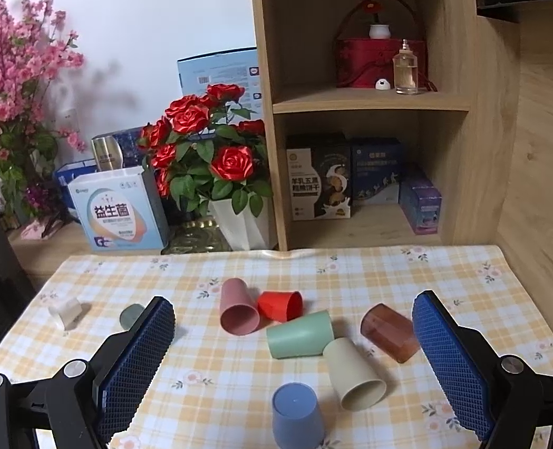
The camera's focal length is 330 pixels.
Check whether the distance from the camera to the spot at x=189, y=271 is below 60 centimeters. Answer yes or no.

no

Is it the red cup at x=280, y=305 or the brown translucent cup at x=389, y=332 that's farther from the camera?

The red cup.

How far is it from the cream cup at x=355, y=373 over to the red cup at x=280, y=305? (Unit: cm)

Somewhere around 19.7 centimeters.

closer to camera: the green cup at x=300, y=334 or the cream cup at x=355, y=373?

The nearer one is the cream cup.

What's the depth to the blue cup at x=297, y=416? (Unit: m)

Roughly 0.327 meters.

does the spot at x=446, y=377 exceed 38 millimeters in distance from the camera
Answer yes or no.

yes

